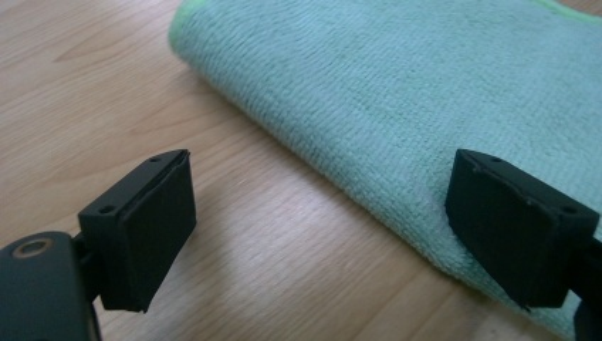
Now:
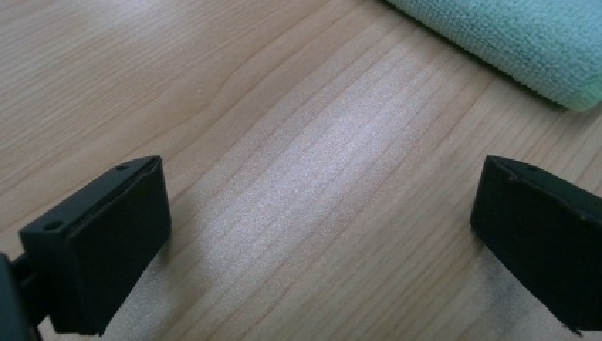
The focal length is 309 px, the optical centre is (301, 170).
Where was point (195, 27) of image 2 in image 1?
out of view
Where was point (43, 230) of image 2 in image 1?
on the gripper
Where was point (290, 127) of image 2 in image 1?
out of view
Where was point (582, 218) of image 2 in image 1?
on the gripper
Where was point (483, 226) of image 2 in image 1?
on the gripper
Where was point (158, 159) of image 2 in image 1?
on the gripper
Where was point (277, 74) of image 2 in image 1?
out of view
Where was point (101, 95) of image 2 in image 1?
out of view
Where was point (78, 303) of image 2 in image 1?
on the gripper
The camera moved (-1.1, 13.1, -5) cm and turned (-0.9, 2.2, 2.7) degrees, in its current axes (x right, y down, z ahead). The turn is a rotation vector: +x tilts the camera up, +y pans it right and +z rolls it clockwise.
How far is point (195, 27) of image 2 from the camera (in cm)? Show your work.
Same point in image 1: out of view, so can't triangulate
Depth by eye ≈ 13.0 cm
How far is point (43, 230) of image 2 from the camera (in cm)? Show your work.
Same point in image 1: it moves with the camera, so can't triangulate
Depth by eye ≈ 5.2 cm
